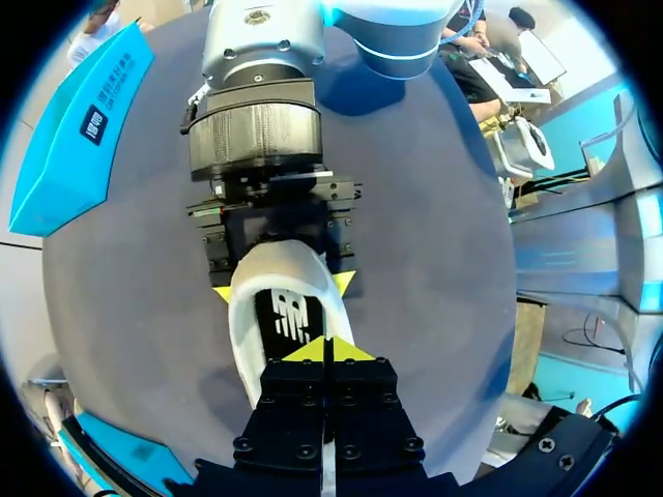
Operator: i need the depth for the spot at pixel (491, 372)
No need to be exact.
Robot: Measured from the camera, the spot at pixel (491, 372) is 0.26 meters away.
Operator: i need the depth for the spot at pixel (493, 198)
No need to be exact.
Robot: Measured from the camera, the spot at pixel (493, 198) is 0.28 meters away.
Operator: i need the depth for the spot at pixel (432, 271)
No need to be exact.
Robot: Measured from the camera, the spot at pixel (432, 271) is 0.25 meters away.
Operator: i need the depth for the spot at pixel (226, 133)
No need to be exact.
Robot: Measured from the camera, the spot at pixel (226, 133) is 0.07 meters away.
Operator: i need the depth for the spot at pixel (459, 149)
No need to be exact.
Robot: Measured from the camera, the spot at pixel (459, 149) is 0.27 meters away.
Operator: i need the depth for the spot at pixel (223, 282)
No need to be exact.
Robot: Measured from the camera, the spot at pixel (223, 282) is 0.16 meters away.
